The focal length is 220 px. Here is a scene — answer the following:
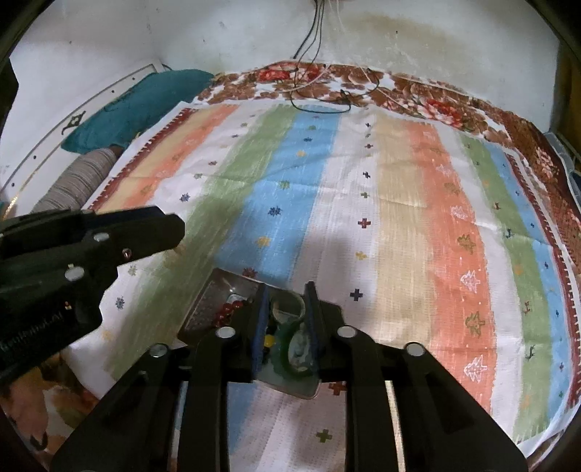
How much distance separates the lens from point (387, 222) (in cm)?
32.0

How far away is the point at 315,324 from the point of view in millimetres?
85

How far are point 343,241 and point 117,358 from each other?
0.370 m

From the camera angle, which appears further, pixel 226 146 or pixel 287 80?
pixel 287 80

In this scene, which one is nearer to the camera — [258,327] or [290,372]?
[258,327]

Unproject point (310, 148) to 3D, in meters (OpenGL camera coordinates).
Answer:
(0.044, 0.194, -0.460)

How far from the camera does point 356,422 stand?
0.041 metres

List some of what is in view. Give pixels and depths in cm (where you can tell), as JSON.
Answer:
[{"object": "teal pillow", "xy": [138, 105], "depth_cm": 58.6}, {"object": "shallow metal tray", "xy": [211, 301], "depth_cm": 23.1}, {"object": "green ring-shaped bangle", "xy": [284, 348]}]

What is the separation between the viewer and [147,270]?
29.5 centimetres

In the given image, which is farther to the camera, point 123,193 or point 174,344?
point 123,193

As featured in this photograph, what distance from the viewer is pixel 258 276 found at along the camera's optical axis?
0.291 m

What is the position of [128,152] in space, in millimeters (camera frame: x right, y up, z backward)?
(-520, 274, -546)

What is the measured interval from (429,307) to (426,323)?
2.3cm

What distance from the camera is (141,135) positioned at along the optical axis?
0.588m

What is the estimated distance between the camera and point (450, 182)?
0.374 meters

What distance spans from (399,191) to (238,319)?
0.365 m

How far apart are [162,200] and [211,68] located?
895 mm

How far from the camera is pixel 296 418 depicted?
174 mm
